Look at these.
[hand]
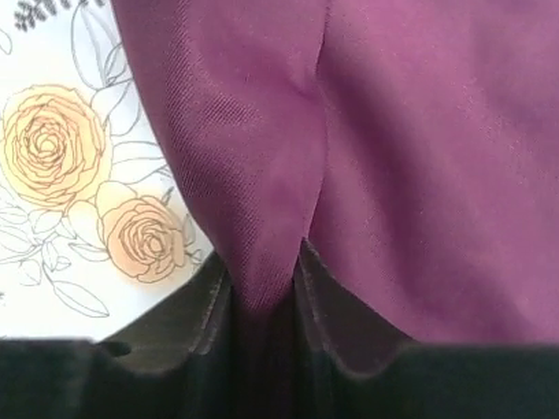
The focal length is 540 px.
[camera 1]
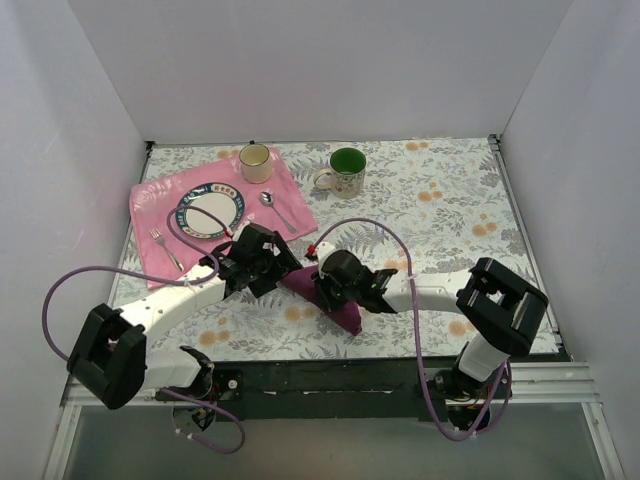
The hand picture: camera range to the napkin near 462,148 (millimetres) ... 144
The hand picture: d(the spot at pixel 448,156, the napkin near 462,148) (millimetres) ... 4
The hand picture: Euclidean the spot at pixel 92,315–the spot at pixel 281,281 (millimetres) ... 81
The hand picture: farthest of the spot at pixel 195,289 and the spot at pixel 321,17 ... spot at pixel 321,17
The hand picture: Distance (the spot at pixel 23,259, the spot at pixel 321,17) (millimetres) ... 119
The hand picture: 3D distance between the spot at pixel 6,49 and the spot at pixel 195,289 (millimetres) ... 110
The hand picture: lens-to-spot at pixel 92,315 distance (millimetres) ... 172
